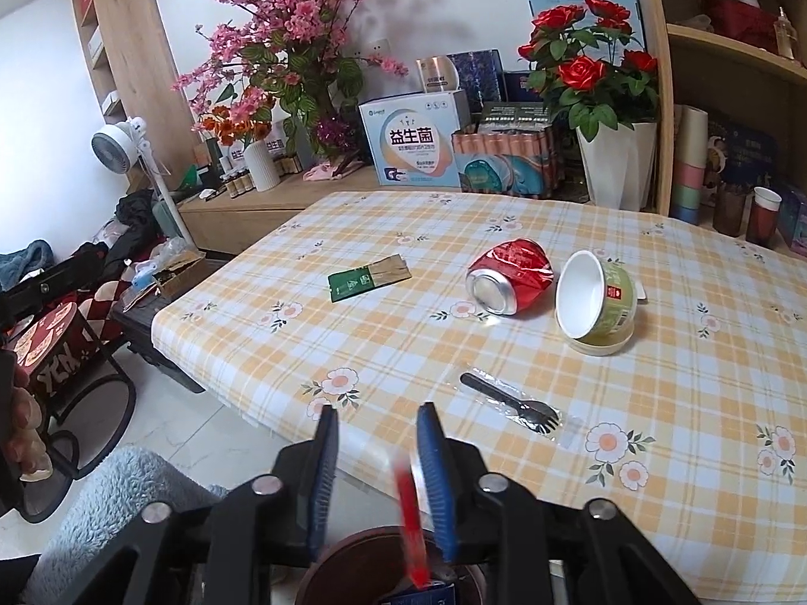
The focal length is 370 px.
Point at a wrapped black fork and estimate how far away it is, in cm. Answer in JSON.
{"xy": [512, 400], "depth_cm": 31.3}
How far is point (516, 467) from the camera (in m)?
0.263
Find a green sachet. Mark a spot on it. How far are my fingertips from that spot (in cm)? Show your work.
Where the fingertips would meet: pixel (379, 427), depth ≈ 12.9 cm
Green sachet: pixel (369, 278), depth ≈ 51.2 cm
Ahead = object depth − fingertip depth = 51.2 − 12.9 = 38.3 cm
Right of the fingertips ≈ -1.2 cm
Down from the fingertips ≈ -10.5 cm
Total distance = √(ahead² + right² + down²) = √(38.3² + (-1.2)² + (-10.5)²) = 39.7 cm
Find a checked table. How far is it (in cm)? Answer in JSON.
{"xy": [672, 480], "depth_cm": 20.2}
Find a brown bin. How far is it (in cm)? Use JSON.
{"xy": [315, 593], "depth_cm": 41.9}
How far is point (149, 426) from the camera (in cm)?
112.0
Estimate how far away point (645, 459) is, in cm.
22.6
